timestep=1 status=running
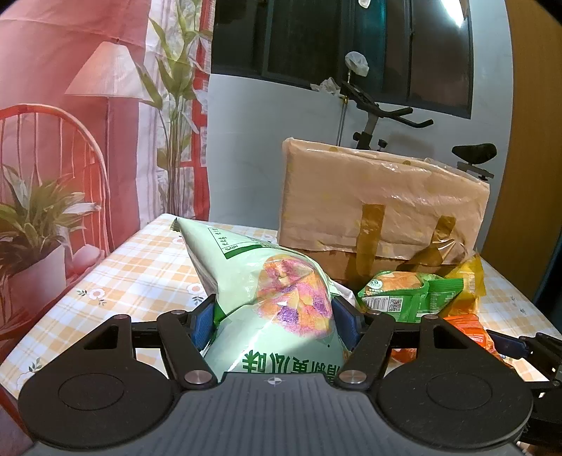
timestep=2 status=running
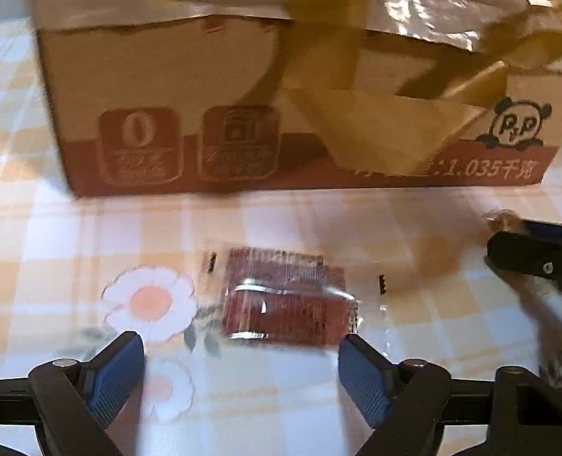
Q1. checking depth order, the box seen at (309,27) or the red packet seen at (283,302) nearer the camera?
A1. The box

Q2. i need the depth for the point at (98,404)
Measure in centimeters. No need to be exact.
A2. 10 centimetres

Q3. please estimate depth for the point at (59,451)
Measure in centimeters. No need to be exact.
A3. 6 centimetres

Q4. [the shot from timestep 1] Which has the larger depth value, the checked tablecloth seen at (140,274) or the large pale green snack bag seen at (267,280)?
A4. The checked tablecloth

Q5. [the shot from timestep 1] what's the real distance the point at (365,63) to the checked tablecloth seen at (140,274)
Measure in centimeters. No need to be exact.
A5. 186 centimetres

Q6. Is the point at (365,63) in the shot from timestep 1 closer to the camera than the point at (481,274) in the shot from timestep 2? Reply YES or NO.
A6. NO

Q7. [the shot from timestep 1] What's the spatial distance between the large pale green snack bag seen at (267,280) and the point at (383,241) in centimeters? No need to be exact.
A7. 24 centimetres

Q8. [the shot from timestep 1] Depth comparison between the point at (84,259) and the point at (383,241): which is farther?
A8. The point at (84,259)

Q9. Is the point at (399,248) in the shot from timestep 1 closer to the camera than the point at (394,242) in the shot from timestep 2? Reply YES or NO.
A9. NO

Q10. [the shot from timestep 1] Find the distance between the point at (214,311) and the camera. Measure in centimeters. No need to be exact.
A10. 12 centimetres

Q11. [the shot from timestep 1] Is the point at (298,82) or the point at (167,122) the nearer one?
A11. The point at (167,122)

